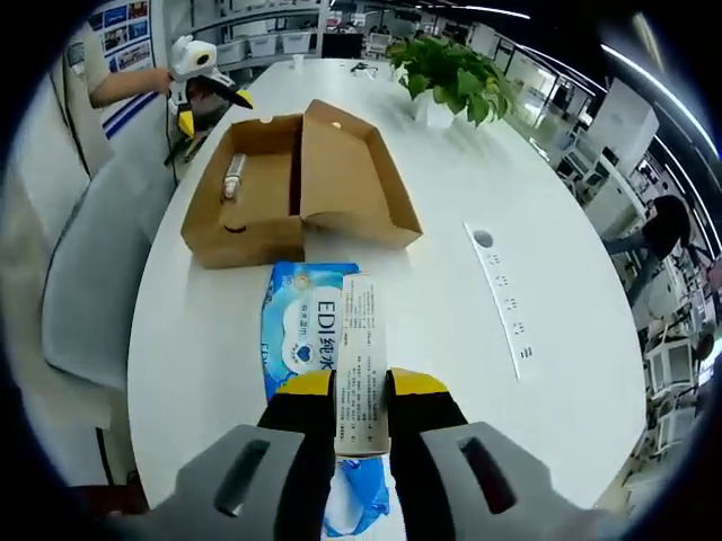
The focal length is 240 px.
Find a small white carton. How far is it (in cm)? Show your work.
Pixel: (361, 373)
Edges: (337, 365), (386, 365)
Apparent size = 386 - 337 = 49 px
Actual size ~ 2.5 cm
Depth = focal length * actual size / apparent size = 240 * 2.5 / 49 = 12.2 cm
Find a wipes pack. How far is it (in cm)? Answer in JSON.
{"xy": [302, 333], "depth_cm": 23.5}
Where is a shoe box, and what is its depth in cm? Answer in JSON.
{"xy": [293, 186], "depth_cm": 39.3}
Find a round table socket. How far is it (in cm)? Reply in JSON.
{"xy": [484, 239], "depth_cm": 38.5}
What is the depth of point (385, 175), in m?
0.395
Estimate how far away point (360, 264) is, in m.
0.329
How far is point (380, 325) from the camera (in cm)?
13.4
